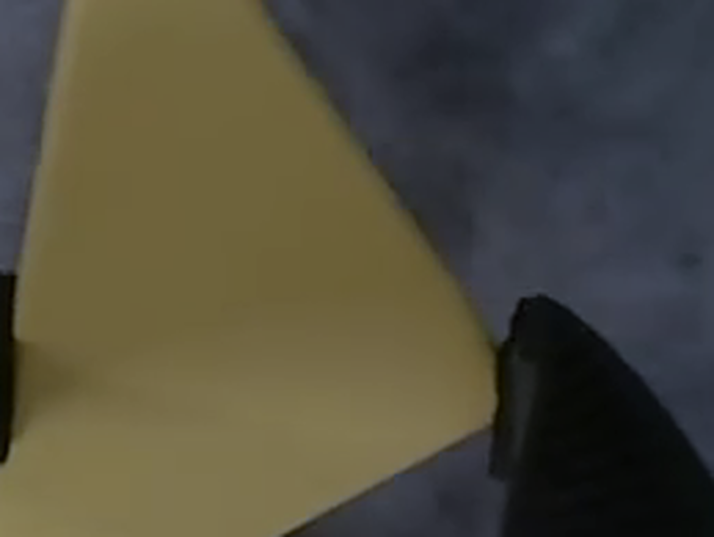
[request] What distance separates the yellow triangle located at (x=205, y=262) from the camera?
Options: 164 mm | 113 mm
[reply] 113 mm
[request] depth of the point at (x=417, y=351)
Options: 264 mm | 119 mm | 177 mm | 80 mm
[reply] 119 mm
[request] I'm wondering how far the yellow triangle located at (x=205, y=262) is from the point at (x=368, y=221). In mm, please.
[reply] 15 mm
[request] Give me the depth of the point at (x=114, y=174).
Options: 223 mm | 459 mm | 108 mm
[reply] 108 mm
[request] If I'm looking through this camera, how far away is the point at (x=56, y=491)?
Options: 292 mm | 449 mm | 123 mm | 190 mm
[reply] 123 mm
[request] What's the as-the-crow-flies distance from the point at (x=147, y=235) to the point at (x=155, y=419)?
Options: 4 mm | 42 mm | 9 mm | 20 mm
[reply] 20 mm
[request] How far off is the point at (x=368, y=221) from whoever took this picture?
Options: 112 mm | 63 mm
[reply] 112 mm
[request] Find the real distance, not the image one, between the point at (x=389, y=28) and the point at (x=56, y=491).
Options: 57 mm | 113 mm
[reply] 57 mm
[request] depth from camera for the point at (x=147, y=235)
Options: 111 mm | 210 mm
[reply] 111 mm
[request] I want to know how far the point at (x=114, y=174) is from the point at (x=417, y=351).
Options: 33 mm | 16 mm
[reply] 33 mm
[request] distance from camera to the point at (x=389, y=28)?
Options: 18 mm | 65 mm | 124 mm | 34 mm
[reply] 124 mm
